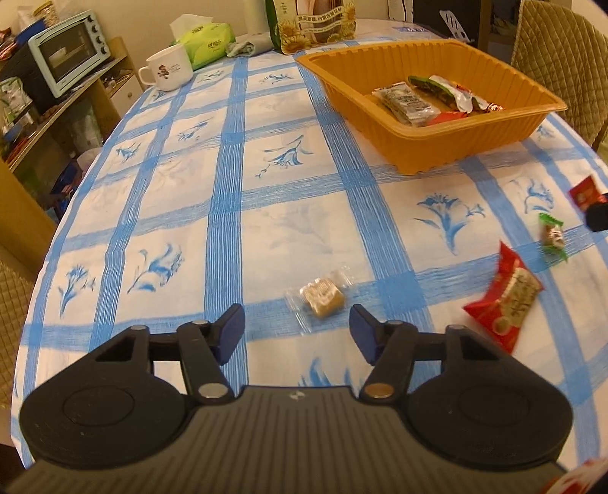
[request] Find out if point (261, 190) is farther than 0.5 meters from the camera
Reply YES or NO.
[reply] NO
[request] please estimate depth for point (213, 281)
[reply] Depth: 0.202 meters.
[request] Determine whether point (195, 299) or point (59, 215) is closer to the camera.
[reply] Looks like point (195, 299).
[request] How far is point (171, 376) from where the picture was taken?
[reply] Maybe 0.162 meters.
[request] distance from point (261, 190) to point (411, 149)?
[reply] Estimated: 0.133 meters.
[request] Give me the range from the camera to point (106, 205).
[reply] Depth: 0.288 meters.
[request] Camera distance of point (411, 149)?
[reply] I'd say 0.199 meters.
